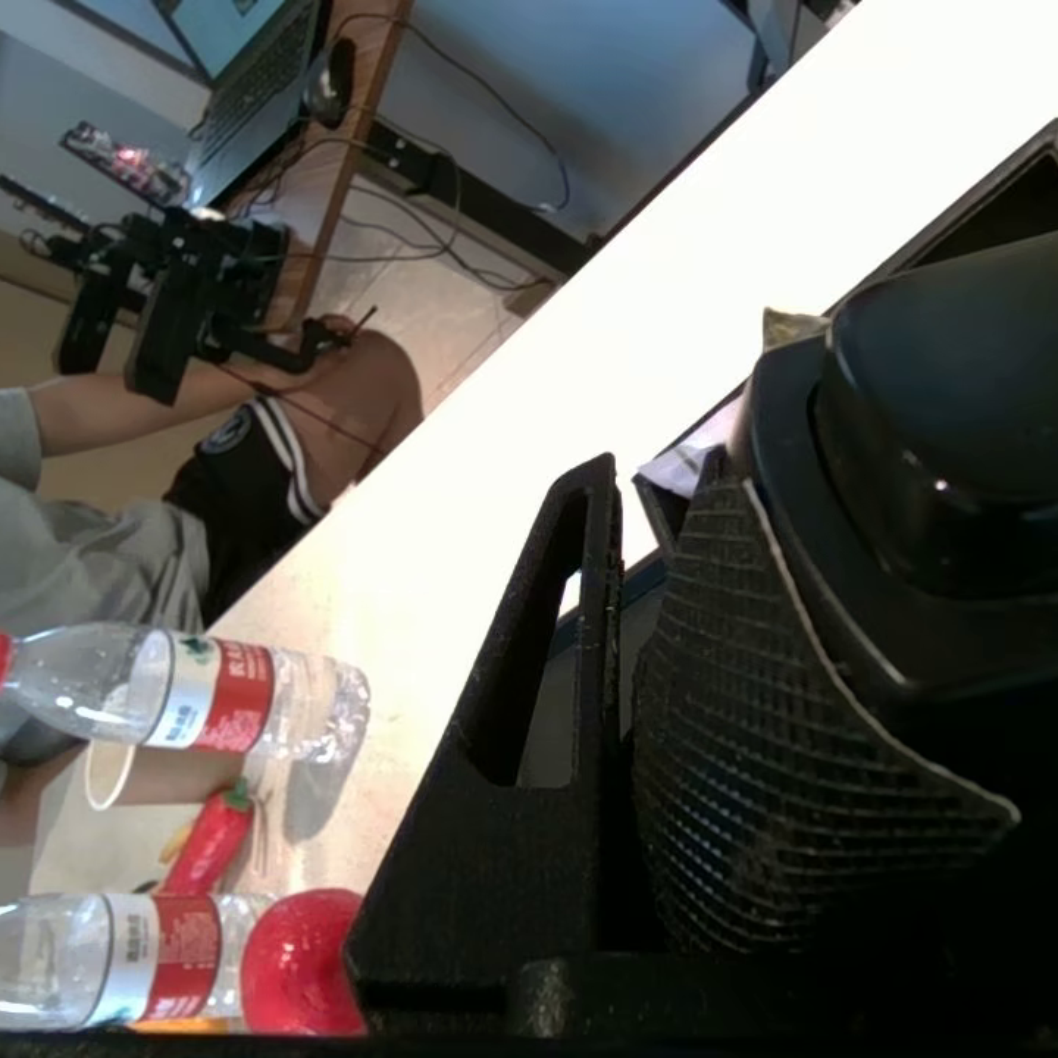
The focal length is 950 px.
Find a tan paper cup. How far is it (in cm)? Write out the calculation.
Position in the image: (130, 773)
Edges: (82, 775), (227, 786)
Span in pixels = √((227 - 82)² + (786 - 775)²) = 145 px
Physical span ≈ 9.9 cm
Depth = focal length × physical span / span in pixels = 950 × 9.9 / 145 = 64.9 cm
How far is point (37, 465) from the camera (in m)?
1.22
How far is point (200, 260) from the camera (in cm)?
102.1
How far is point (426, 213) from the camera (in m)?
1.44
